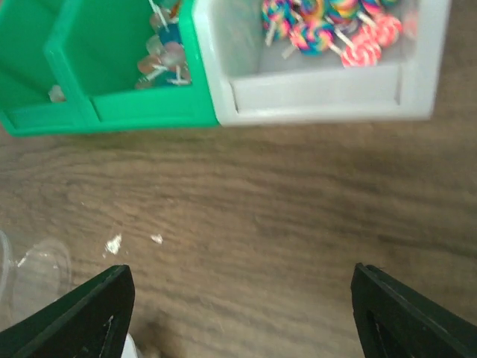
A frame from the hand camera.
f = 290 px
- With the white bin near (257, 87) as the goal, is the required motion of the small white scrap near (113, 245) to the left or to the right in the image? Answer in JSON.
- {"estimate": "right"}
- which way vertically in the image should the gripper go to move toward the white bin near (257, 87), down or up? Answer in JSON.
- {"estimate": "up"}
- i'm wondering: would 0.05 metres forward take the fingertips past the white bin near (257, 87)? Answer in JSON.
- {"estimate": false}
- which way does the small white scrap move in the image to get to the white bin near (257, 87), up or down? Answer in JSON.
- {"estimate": "up"}
